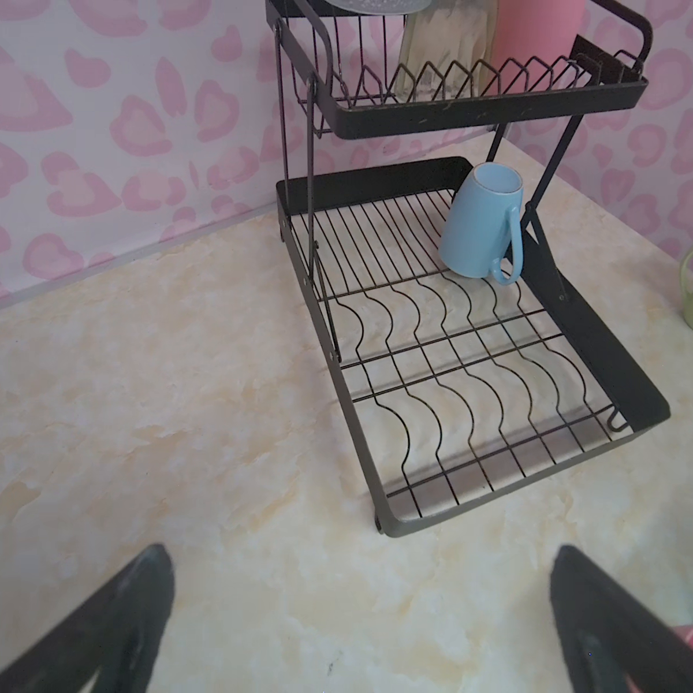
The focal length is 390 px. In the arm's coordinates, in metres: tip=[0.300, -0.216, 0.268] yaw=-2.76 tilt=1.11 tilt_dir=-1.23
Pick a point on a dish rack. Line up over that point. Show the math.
Dish rack: pixel (489, 383)
Spot straight below the gripper: (329, 627)
Offset right in the picture ≈ 0.159 m
Offset up in the picture ≈ 0.200 m
Picture right, in the arm's axes = (cos(yaw), sin(yaw)) = (cos(-2.76), sin(-2.76)) = (-0.928, -0.372)
Picture up, in the arm's axes = (-sin(yaw), cos(yaw)) = (0.372, -0.928)
Move = offset right × picture right + offset up × picture up = 0.159 × (-0.928, -0.372) + 0.200 × (0.372, -0.928) = (-0.073, -0.245) m
Target = tip + move = (0.300, -0.216) + (-0.073, -0.245) = (0.227, -0.461) m
Distance to move = √((-0.073)² + (-0.245)²) = 0.256 m
Lined up already (within 0.02 m)? 0.256 ≥ 0.02, so no
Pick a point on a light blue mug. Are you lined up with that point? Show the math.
Light blue mug: pixel (481, 229)
Spot straight below the gripper: (329, 627)
Offset right in the picture ≈ 0.153 m
Offset up in the picture ≈ 0.347 m
Picture right, in the arm's axes = (cos(yaw), sin(yaw)) = (cos(-2.76), sin(-2.76)) = (-0.928, -0.372)
Picture up, in the arm's axes = (-sin(yaw), cos(yaw)) = (0.372, -0.928)
Move = offset right × picture right + offset up × picture up = 0.153 × (-0.928, -0.372) + 0.347 × (0.372, -0.928) = (-0.013, -0.379) m
Target = tip + move = (0.300, -0.216) + (-0.013, -0.379) = (0.287, -0.595) m
Distance to move = √((-0.013)² + (-0.379)²) = 0.379 m
Lined up (within 0.02 m)? 0.379 ≥ 0.02, so no
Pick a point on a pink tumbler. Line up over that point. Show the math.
Pink tumbler: pixel (535, 25)
Spot straight below the gripper: (329, 627)
Offset right in the picture ≈ 0.142 m
Offset up in the picture ≈ 0.368 m
Picture right, in the arm's axes = (cos(yaw), sin(yaw)) = (cos(-2.76), sin(-2.76)) = (-0.928, -0.372)
Picture up, in the arm's axes = (-sin(yaw), cos(yaw)) = (0.372, -0.928)
Move = offset right × picture right + offset up × picture up = 0.142 × (-0.928, -0.372) + 0.368 × (0.372, -0.928) = (0.005, -0.394) m
Target = tip + move = (0.300, -0.216) + (0.005, -0.394) = (0.305, -0.610) m
Distance to move = √(0.005² + (-0.394)²) = 0.394 m
Lined up already (within 0.02 m)? 0.394 ≥ 0.02, so no
